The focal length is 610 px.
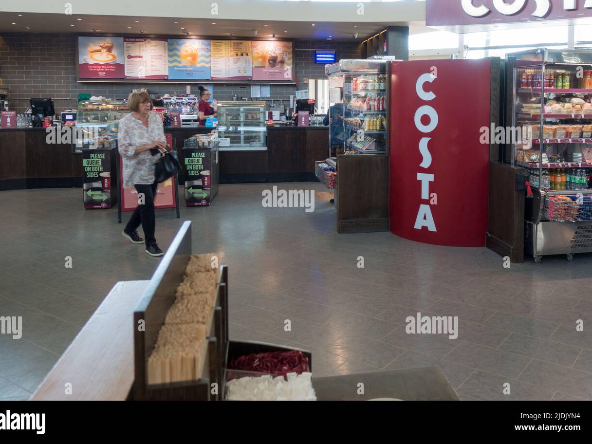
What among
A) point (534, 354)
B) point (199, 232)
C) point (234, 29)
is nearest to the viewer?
point (534, 354)

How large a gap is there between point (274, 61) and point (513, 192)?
9467 mm

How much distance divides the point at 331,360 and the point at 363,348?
31 cm

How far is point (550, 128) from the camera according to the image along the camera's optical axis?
6.10 meters

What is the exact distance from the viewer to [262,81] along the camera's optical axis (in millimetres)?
14374

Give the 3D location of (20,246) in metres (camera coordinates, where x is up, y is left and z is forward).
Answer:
(-0.28, 3.16, 6.89)

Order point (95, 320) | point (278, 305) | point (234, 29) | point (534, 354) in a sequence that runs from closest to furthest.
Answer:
1. point (95, 320)
2. point (534, 354)
3. point (278, 305)
4. point (234, 29)

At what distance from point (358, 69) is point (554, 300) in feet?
12.6

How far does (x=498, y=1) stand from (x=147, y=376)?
7338 mm

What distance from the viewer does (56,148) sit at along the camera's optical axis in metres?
11.1

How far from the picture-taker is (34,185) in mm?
11103

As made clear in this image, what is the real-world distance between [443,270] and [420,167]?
1.50 metres

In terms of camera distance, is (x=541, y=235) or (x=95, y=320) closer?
(x=95, y=320)

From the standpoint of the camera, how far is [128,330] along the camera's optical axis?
2.66 metres

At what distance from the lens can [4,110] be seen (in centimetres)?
1325

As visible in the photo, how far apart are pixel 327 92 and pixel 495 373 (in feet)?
40.5

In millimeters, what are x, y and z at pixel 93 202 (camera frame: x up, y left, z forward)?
(297, 3044, 9071)

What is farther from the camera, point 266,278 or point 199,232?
point 199,232

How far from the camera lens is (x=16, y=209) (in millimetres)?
9126

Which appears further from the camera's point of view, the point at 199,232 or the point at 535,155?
the point at 199,232

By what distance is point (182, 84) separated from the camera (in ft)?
46.5
